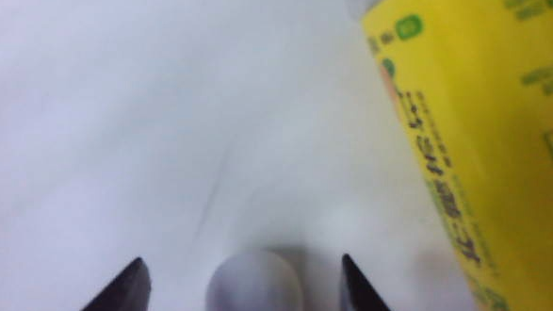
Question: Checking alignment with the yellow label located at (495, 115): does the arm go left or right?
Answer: Right

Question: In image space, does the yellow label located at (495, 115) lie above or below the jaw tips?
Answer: Above

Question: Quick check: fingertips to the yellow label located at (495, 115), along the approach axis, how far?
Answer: Around 5 millimetres

